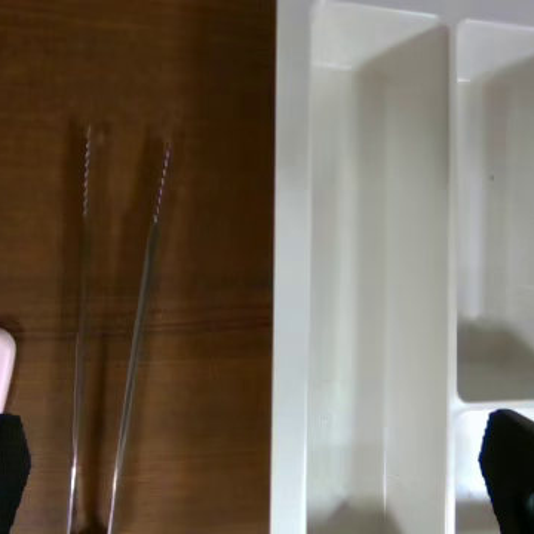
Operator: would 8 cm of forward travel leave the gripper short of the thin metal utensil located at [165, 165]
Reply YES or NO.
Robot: YES
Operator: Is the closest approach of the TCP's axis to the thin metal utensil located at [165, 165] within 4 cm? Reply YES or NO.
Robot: NO
